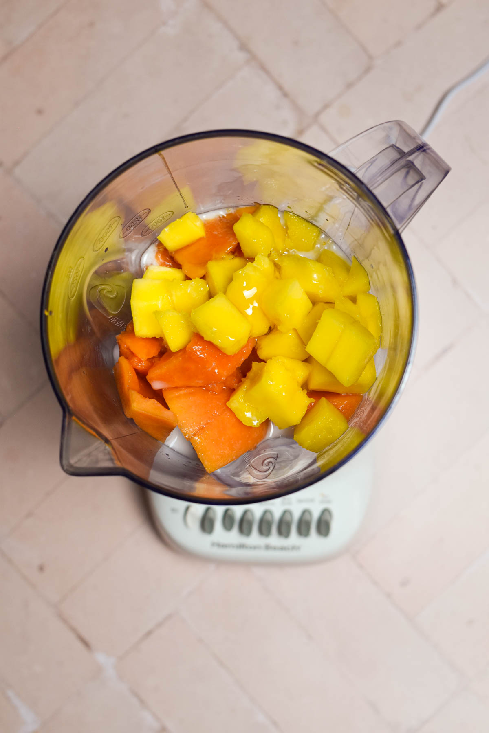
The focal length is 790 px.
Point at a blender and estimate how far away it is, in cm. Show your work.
Pixel: (100, 308)
Opposite edges: (184, 550), (279, 136)
Apparent size = sqrt((279 - 184)^2 + (550 - 136)^2) = 425 px
Actual size: about 19.2 cm
Depth = focal length * actual size / apparent size = 790 * 19.2 / 425 = 35.7 cm
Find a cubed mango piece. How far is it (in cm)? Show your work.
Pixel: (342, 345)
Opposite edges: (323, 312), (359, 377)
Apparent size = sqrt((359 - 323)^2 + (377 - 312)^2) = 74 px
Actual size: about 3.1 cm
Depth = focal length * actual size / apparent size = 790 * 3.1 / 74 = 33.1 cm
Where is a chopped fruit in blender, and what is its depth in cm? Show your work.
Pixel: (228, 325)
Opposite edges: (116, 377), (373, 296)
Apparent size = sqrt((373 - 116)^2 + (377 - 296)^2) = 269 px
Actual size: about 11.9 cm
Depth = focal length * actual size / apparent size = 790 * 11.9 / 269 = 34.9 cm
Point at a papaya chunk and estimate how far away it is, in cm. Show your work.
Pixel: (196, 365)
Opposite edges: (147, 377), (250, 352)
Apparent size = sqrt((250 - 147)^2 + (377 - 352)^2) = 106 px
Actual size: about 4.6 cm
Depth = focal length * actual size / apparent size = 790 * 4.6 / 106 = 34.3 cm
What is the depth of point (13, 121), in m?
0.460
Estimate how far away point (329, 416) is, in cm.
34.1
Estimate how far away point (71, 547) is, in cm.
47.0
